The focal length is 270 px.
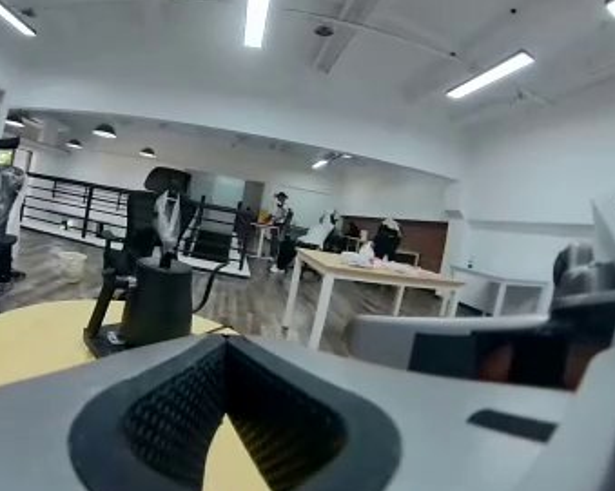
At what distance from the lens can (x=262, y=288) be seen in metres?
3.78

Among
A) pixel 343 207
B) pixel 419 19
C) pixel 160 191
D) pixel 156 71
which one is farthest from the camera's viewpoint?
pixel 343 207

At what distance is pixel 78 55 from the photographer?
2.69m

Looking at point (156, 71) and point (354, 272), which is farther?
point (156, 71)

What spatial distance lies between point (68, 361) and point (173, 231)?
1.44 m

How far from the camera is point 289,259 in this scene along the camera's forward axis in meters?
5.47

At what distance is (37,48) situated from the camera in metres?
2.36

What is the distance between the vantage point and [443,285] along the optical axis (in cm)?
221.3

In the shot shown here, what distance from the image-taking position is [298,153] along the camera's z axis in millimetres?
5620

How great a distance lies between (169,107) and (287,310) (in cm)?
330.0

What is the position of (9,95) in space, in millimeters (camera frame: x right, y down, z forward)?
(-4933, -2467, 2365)

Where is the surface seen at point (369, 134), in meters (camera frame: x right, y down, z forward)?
(1.041, -1.707, 4.242)

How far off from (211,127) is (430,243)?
4.58 metres

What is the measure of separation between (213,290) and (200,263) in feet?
3.54

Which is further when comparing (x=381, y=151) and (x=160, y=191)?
(x=381, y=151)

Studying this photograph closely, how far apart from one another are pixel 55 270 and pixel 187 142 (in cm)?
373.7

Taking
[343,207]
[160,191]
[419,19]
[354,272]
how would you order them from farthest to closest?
[343,207] → [419,19] → [354,272] → [160,191]

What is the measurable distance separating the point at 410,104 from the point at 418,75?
0.65m

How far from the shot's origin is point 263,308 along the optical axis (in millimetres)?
3001

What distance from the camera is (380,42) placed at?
314.7 cm

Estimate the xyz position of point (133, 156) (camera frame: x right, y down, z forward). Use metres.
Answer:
(-3.451, -1.753, 4.525)

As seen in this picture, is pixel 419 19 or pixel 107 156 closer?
pixel 419 19

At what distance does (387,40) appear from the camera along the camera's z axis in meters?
3.09
